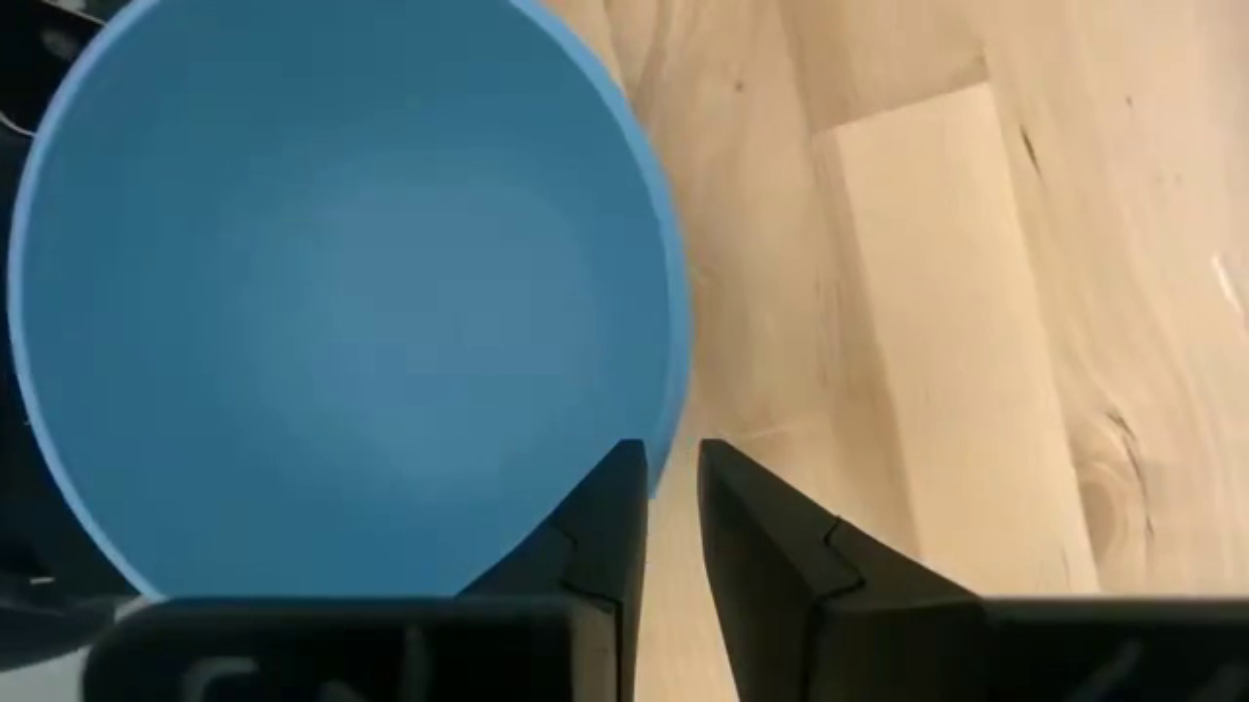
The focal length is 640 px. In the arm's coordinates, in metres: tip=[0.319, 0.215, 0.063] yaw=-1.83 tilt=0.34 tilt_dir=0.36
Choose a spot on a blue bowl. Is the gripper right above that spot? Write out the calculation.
Blue bowl: pixel (348, 312)
Going straight down, the gripper lands at: (707, 403)
Error right in the picture ~ -0.098 m
Error up in the picture ~ 0.025 m
Picture right, in the arm's axes = (cos(yaw), sin(yaw)) = (cos(-1.83), sin(-1.83)) = (-0.256, -0.967)
Picture up, in the arm's axes = (-sin(yaw), cos(yaw)) = (0.967, -0.256)
Move = error right * picture right + error up * picture up = -0.098 * (-0.256, -0.967) + 0.025 * (0.967, -0.256) = (0.049, 0.088) m
Goal = tip + move = (0.319, 0.215) + (0.049, 0.088) = (0.368, 0.303) m
Distance to move = sqrt(0.049**2 + 0.088**2) = 0.101 m
Lined up (within 0.02 m)? 0.101 >= 0.02, so no
